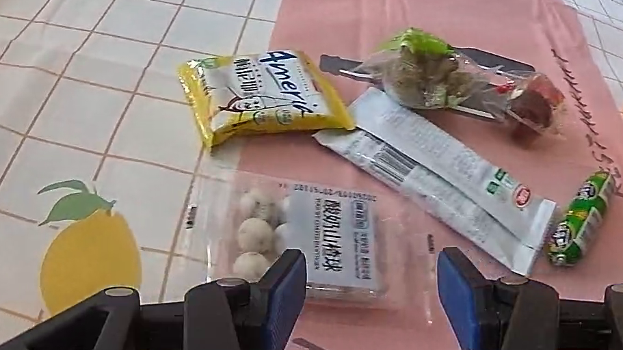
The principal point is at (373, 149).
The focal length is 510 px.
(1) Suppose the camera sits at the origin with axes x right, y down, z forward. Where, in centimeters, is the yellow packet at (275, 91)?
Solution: (-5.4, -2.7, 28.5)
